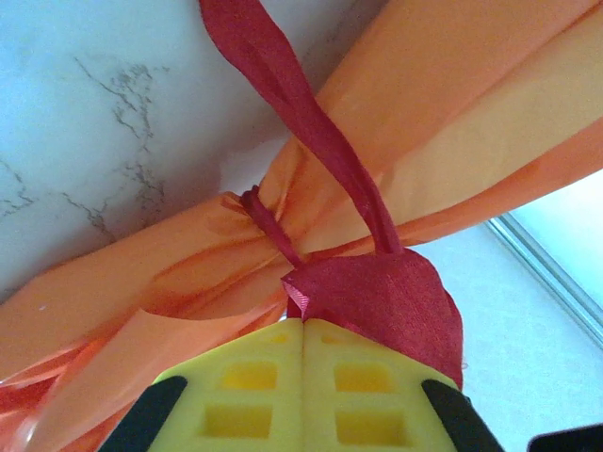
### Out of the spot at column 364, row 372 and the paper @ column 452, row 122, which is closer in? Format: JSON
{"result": "spot at column 364, row 372"}

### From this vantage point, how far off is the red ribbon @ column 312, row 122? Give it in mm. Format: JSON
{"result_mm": 103}

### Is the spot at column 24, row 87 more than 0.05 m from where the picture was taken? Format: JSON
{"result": true}

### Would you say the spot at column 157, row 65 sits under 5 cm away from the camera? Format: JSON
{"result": false}

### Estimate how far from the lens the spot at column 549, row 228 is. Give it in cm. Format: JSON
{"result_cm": 61.7}

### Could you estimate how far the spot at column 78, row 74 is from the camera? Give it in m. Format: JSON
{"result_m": 0.084}

